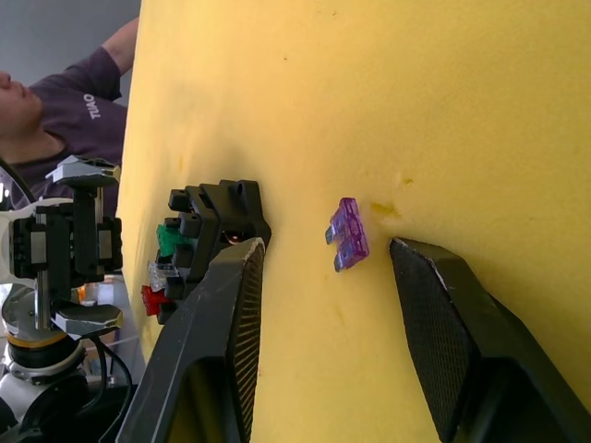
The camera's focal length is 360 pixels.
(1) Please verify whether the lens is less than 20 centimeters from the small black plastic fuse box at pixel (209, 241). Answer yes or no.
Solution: yes
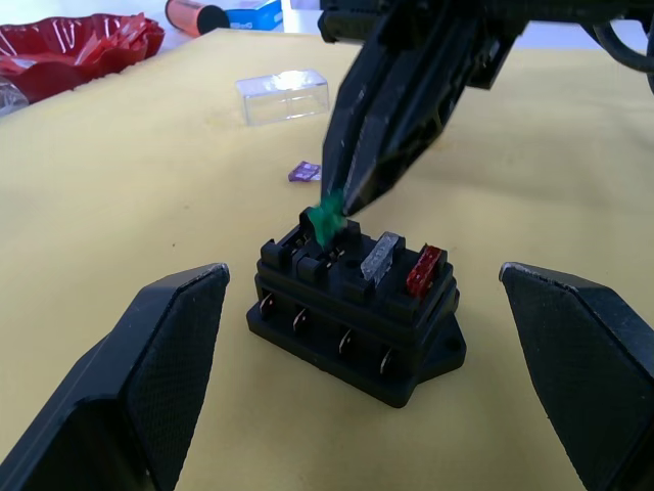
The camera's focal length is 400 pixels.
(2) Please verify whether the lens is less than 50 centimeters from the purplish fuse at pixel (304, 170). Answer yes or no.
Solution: yes
